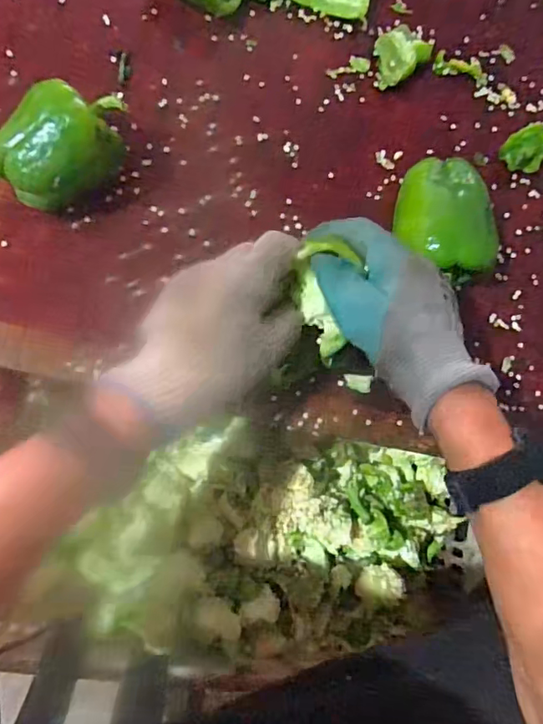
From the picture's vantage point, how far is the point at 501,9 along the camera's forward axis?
482mm

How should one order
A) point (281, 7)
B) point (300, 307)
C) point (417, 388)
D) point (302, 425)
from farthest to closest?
point (281, 7) → point (302, 425) → point (300, 307) → point (417, 388)

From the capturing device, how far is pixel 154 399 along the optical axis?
0.963ft

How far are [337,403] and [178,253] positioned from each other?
169 millimetres

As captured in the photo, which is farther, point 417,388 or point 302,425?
point 302,425

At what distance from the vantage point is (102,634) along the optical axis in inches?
17.95

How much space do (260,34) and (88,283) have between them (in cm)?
25.4

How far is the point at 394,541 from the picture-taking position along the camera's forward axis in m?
0.527

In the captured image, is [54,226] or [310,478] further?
[310,478]

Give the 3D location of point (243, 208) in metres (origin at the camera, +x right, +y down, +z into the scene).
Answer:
(-0.022, -0.122, 0.420)

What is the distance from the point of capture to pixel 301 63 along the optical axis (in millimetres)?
448

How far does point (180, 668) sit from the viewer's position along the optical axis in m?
0.429

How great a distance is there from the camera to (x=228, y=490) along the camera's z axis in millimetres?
499

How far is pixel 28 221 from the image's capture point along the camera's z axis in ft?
1.299

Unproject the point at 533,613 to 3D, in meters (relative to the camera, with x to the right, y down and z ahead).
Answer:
(0.140, 0.134, 0.274)

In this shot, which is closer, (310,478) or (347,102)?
(347,102)

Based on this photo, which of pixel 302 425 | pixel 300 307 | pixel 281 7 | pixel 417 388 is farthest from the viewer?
pixel 281 7

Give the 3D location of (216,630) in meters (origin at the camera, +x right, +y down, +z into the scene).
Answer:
(-0.046, 0.228, 0.438)

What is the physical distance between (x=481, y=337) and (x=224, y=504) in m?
0.276

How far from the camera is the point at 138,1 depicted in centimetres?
43.2

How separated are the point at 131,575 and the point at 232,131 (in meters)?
0.395

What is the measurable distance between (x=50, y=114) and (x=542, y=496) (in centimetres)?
38.0

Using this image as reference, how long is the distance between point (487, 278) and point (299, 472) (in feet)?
0.794
